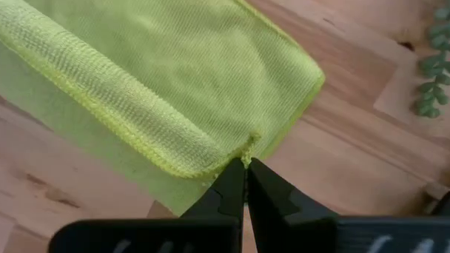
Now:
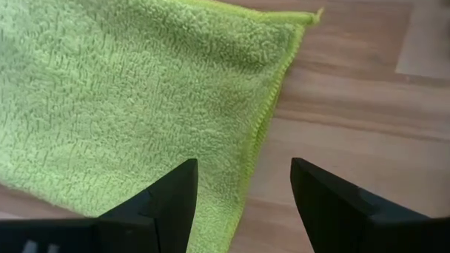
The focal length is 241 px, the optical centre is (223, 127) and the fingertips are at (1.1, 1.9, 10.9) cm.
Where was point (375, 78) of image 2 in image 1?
[359, 106]
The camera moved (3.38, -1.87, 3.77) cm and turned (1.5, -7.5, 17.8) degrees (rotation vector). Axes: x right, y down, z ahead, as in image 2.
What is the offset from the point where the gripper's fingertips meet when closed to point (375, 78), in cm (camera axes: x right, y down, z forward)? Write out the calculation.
In image 1: (359, 106)
Lens distortion: small
With the camera's turn undone = (359, 106) rotated by (-1.5, 7.5, -17.8) degrees = (389, 62)
Shift in y = 62 - 78 = -16 px
Pixels from centre = 62 - 127 = -65 px
Depth = (focal length * move down - pixels from centre * move ahead) / shift = (241 * (-1.87) - (-65) * 3.77) / (-16) = (-450.67 - (-245.05)) / (-16) = -205.62 / (-16) = 12.9 cm
Right of the camera ≈ 8.3 cm
Down from the camera ≈ -2.7 cm
Offset = (right, down, depth) - fingertips = (8.3, -2.7, 12.9) - (1.1, 1.9, 10.9) = (7.2, -4.6, 2.0) cm
Between the fingers? no
